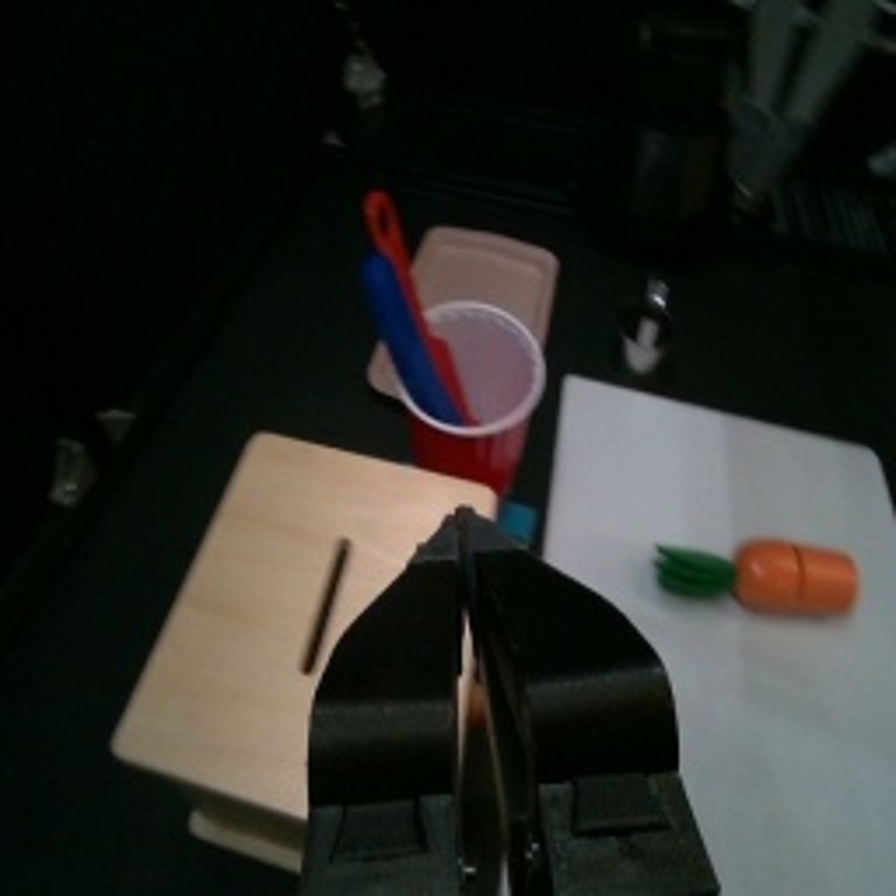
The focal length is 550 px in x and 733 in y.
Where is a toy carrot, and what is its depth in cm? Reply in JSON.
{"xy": [768, 575], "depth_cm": 35.6}
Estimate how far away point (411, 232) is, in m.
0.627
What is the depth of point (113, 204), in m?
0.414
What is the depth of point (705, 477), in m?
0.445
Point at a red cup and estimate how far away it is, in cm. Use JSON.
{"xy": [498, 365], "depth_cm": 41.0}
